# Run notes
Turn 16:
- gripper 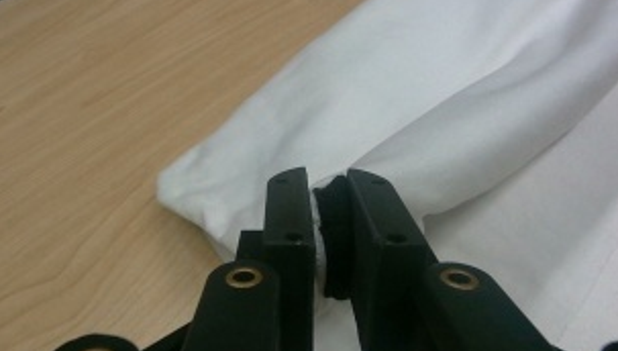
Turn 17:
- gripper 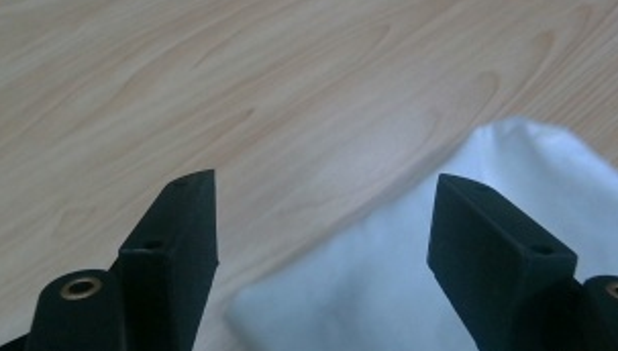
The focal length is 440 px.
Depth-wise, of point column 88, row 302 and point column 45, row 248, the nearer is point column 88, row 302.
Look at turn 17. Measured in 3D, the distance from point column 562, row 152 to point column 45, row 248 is 10 in.
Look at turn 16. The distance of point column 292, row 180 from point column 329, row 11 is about 9 in.
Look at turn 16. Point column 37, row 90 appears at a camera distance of 12 in.
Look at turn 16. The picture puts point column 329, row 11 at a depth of 12 in.
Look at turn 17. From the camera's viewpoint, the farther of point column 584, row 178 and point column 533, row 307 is point column 584, row 178.
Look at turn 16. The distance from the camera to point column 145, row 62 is 12 in.
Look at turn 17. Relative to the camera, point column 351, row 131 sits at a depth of 9 in.
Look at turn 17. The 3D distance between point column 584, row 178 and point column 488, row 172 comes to 2 in.
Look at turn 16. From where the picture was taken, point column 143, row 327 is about 7 in away.
